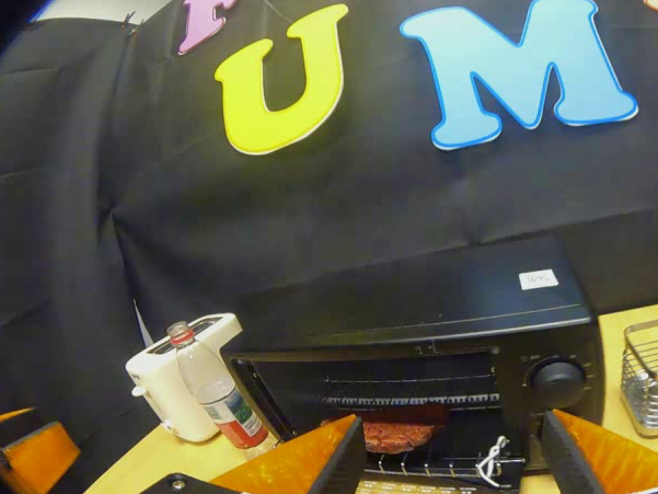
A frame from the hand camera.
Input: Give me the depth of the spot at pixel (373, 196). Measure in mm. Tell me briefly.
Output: 592 mm.
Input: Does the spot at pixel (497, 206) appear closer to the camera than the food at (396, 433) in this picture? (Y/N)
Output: N.
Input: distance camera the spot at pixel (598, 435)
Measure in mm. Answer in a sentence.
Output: The depth is 78 mm.
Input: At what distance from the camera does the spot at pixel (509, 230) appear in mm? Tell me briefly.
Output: About 493 mm.
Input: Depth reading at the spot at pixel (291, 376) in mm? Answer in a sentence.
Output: The spot at pixel (291, 376) sits about 349 mm away.
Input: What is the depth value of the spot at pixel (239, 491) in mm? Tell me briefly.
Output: Around 80 mm.
